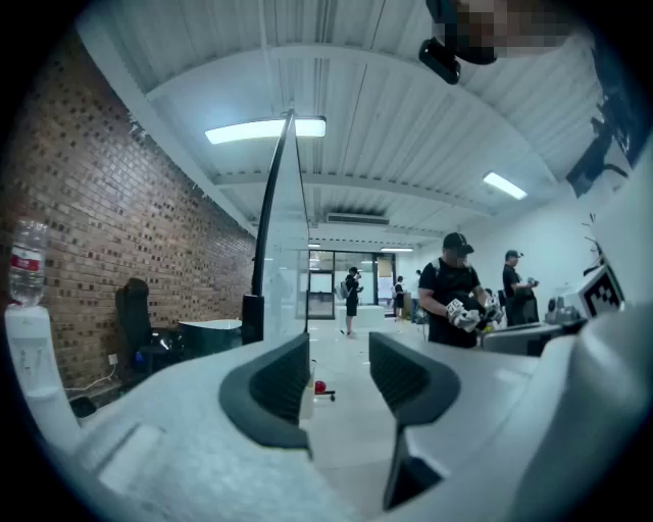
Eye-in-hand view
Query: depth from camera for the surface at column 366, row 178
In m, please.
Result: The surface at column 366, row 178 sits 2.07m from the camera.
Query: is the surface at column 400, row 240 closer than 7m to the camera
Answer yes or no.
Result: Yes
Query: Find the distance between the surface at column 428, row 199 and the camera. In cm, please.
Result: The camera is separated from the surface at column 428, row 199 by 216cm.
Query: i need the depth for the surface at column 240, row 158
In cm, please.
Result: In camera coordinates, the surface at column 240, row 158 has a depth of 162cm.
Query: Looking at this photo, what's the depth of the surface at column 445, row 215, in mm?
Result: Relative to the camera, the surface at column 445, row 215 sits at a depth of 2848mm.
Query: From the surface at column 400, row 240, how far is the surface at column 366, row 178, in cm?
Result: The segment joining the surface at column 400, row 240 and the surface at column 366, row 178 has a length of 211cm.
